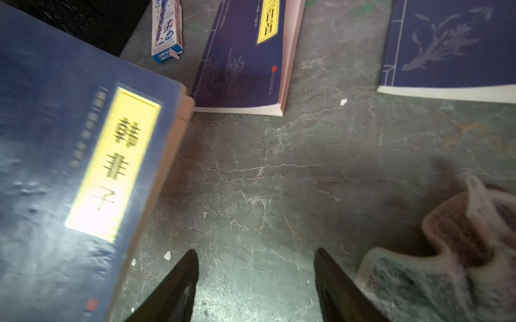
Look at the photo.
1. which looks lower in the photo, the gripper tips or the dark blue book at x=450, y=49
The gripper tips.
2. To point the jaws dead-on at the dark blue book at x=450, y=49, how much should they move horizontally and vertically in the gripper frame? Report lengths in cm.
Right: 16.4 centimeters, up: 9.7 centimeters.
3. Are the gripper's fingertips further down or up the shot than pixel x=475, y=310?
Up.
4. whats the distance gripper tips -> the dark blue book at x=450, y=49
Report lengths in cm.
22.2 centimeters.
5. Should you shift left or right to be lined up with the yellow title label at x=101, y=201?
Left.
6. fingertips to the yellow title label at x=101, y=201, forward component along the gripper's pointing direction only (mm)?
30 millimeters.
